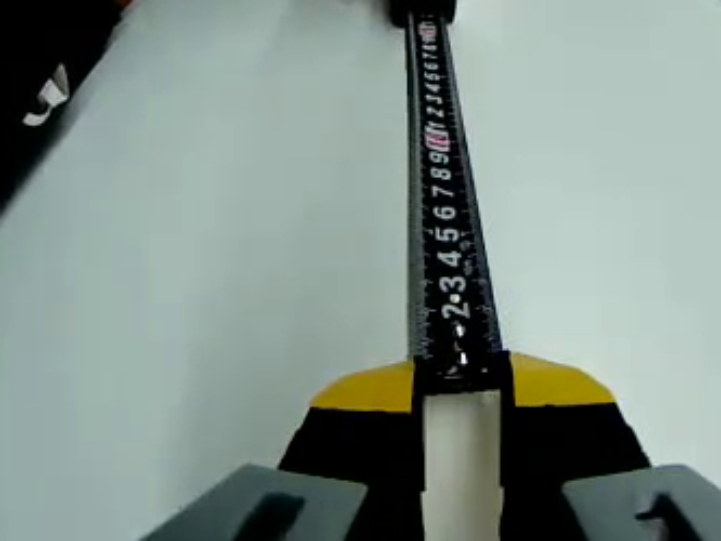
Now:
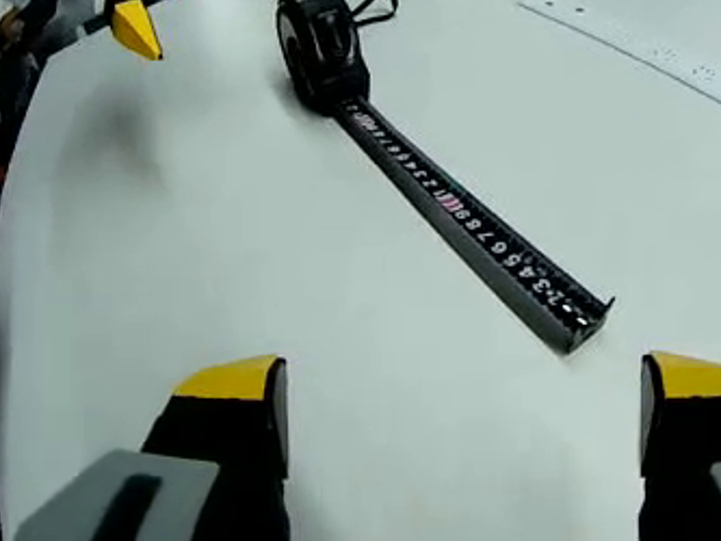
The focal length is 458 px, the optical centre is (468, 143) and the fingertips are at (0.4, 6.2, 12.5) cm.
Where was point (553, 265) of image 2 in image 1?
[485, 267]
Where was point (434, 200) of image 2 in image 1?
[422, 129]
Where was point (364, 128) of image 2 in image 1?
[419, 38]
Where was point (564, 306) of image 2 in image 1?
[457, 326]
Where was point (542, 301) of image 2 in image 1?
[437, 303]
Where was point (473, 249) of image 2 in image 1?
[415, 201]
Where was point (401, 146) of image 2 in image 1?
[441, 65]
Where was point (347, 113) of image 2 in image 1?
[414, 22]
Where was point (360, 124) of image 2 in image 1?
[418, 33]
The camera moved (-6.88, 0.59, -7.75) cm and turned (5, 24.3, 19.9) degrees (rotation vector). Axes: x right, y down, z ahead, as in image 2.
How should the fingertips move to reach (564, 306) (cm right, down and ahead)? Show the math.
Match in image 1: (457, 326)
Lens distortion: small
Corrected for the turn = (457, 326) rotated by (-5, -24.3, -19.9) degrees = (330, 418)
Shift in x = 330 − 564 = -234 px
Pixels from centre = 330 − 468 = -138 px
Depth = (focal length × move right − pixels from centre × move ahead) ÷ shift = (458 × (-6.88) − (-138) × (-7.75)) ÷ (-234) = (-3151.04 − 1069.5) ÷ (-234) = -4220.54 ÷ (-234) = 18.0 cm
Right of the camera ≈ 4.0 cm
Down from the camera ≈ 6.8 cm
From the fingertips = (right, down, depth) − fingertips = (4.0, 6.8, 18.0) − (0.4, 6.2, 12.5) = (3.6, 0.6, 5.5) cm
Between the fingers? no
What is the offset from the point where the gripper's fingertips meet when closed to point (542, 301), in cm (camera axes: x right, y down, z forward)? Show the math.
Match in image 1: (437, 303)
Lens distortion: small
Corrected for the turn = (437, 303) rotated by (-5, -24.3, -19.9) degrees = (299, 406)
Shift in x = 299 − 542 = -243 px
Pixels from centre = 299 − 468 = -169 px
Depth = (focal length × move right − pixels from centre × move ahead) ÷ shift = (458 × (-6.88) − (-169) × (-7.75)) ÷ (-243) = (-3151.04 − 1309.75) ÷ (-243) = -4460.79 ÷ (-243) = 18.4 cm
Right of the camera ≈ 3.1 cm
Down from the camera ≈ 6.7 cm
From the fingertips = (right, down, depth) − fingertips = (3.1, 6.7, 18.4) − (0.4, 6.2, 12.5) = (2.7, 0.5, 5.9) cm
Between the fingers? no
